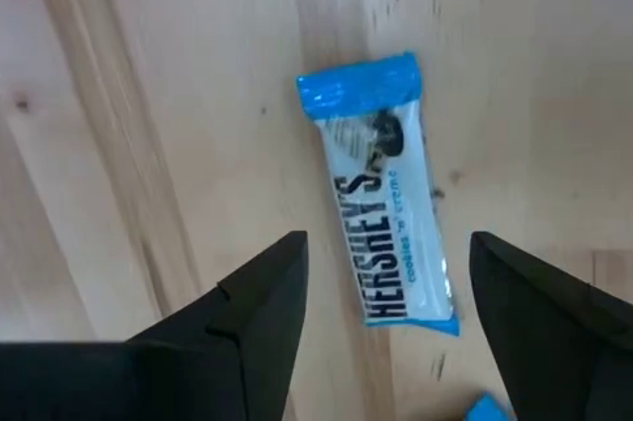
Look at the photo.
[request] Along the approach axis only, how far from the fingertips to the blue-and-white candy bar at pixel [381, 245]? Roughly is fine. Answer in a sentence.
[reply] Moving straight along its axis, the tool tip reaches the level of the blue-and-white candy bar at pixel [381, 245] after 0.02 metres.
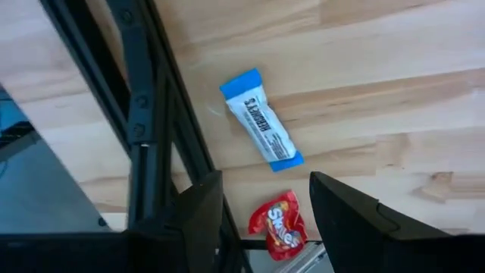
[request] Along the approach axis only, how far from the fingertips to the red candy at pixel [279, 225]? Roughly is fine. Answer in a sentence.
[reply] Moving straight along its axis, the tool tip reaches the level of the red candy at pixel [279, 225] after 0.11 metres.
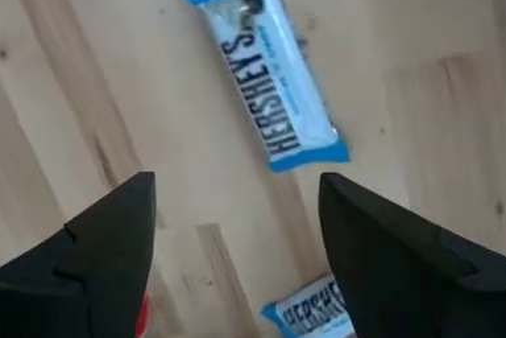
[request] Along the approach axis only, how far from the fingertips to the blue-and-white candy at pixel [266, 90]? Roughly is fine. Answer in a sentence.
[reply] Moving straight along its axis, the tool tip reaches the level of the blue-and-white candy at pixel [266, 90] after 0.07 metres.
